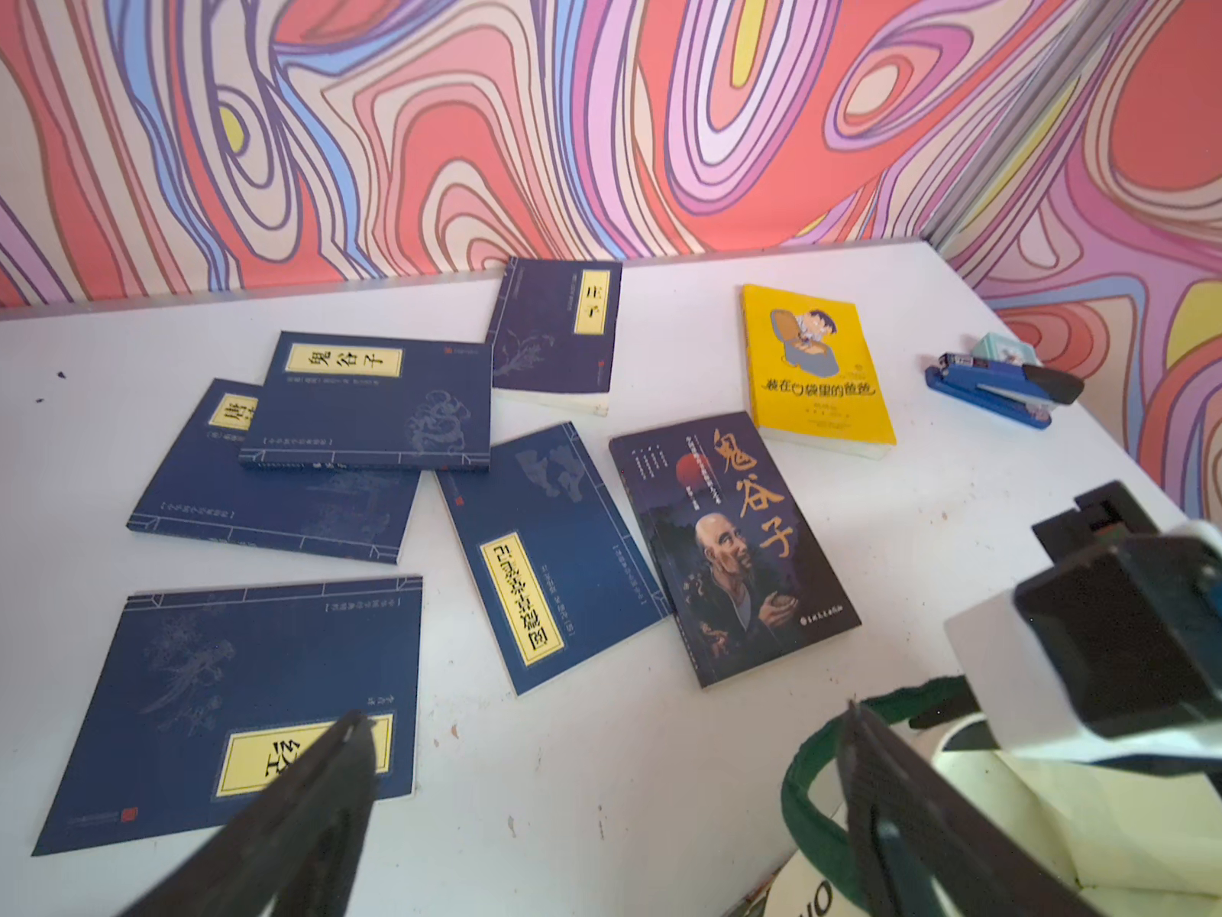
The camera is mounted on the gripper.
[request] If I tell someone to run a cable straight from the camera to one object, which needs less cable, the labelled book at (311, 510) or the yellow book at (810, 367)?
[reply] the labelled book
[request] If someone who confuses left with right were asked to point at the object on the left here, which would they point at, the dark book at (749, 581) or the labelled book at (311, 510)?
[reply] the dark book
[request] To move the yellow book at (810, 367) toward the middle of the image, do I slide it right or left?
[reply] left
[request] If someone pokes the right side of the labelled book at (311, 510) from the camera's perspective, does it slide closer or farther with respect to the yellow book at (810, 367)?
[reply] farther
